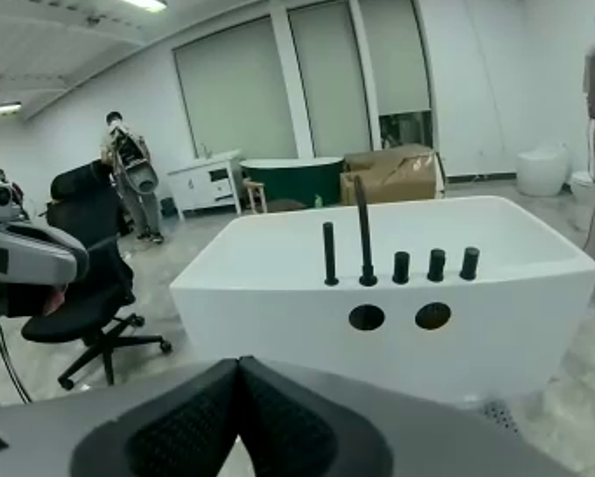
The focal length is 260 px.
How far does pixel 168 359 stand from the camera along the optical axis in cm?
126.1

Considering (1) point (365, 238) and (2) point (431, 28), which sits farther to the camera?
(2) point (431, 28)

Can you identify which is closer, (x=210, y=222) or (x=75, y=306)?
(x=75, y=306)

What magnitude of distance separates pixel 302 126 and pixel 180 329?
296.6 centimetres

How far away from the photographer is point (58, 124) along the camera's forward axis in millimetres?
3503

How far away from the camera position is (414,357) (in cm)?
84.1

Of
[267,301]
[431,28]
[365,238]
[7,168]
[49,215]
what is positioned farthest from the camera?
[7,168]

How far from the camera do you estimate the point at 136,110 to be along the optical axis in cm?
341.0

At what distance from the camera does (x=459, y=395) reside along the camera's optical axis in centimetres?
89.2

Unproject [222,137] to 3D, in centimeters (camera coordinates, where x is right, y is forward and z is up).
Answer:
(-106.3, 362.6, 150.4)

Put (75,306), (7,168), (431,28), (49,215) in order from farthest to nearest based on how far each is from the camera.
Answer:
(7,168) > (431,28) > (49,215) > (75,306)

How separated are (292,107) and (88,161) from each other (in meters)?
3.80

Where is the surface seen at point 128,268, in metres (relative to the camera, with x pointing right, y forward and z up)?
(-0.894, 1.218, -0.166)

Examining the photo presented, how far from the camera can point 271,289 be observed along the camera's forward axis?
2.687 ft

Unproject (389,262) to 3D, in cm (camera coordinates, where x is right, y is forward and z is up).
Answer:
(30.5, 87.9, -8.0)

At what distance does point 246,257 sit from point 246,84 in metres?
3.20

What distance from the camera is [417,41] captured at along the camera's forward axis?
291.3cm

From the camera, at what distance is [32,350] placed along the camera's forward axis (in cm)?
122.5

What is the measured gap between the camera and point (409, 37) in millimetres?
2911

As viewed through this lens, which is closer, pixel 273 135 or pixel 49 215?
pixel 49 215

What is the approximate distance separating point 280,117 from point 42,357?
12.128 ft

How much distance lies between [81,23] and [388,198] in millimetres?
3593

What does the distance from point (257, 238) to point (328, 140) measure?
280.4 cm
